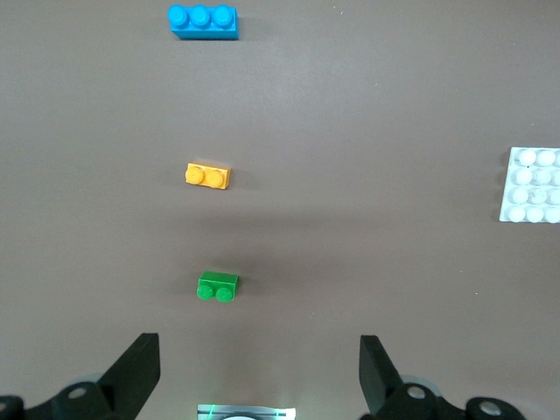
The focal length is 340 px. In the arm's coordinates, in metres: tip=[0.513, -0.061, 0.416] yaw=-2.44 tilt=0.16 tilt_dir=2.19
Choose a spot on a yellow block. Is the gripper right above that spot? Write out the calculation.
Yellow block: at (214, 177)
Spot straight below the gripper: (279, 187)
Error right in the image ~ -0.099 m
Error up in the image ~ 0.026 m
Image right, in the arm's axes = (cos(yaw), sin(yaw)) = (cos(-2.44), sin(-2.44)) = (-0.764, -0.645)
Image up, in the arm's axes = (-sin(yaw), cos(yaw)) = (0.645, -0.764)
Move = error right * image right + error up * image up = -0.099 * (-0.764, -0.645) + 0.026 * (0.645, -0.764) = (0.092, 0.044) m
New position = tip + move = (0.513, -0.061) + (0.092, 0.044) = (0.605, -0.017) m
Distance to move = sqrt(0.092**2 + 0.044**2) = 0.102 m
Lined up (within 0.02 m)? 0.102 >= 0.02, so no
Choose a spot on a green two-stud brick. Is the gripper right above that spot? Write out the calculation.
Green two-stud brick: at (214, 284)
Spot straight below the gripper: (279, 187)
Error right in the image ~ -0.113 m
Error up in the image ~ -0.157 m
Image right, in the arm's axes = (cos(yaw), sin(yaw)) = (cos(-2.44), sin(-2.44)) = (-0.764, -0.645)
Image up, in the arm's axes = (-sin(yaw), cos(yaw)) = (0.645, -0.764)
Move = error right * image right + error up * image up = -0.113 * (-0.764, -0.645) + (-0.157) * (0.645, -0.764) = (-0.015, 0.193) m
New position = tip + move = (0.513, -0.061) + (-0.015, 0.193) = (0.498, 0.132) m
Distance to move = sqrt((-0.015)**2 + 0.193**2) = 0.194 m
Lined up (within 0.02 m)? 0.194 >= 0.02, so no
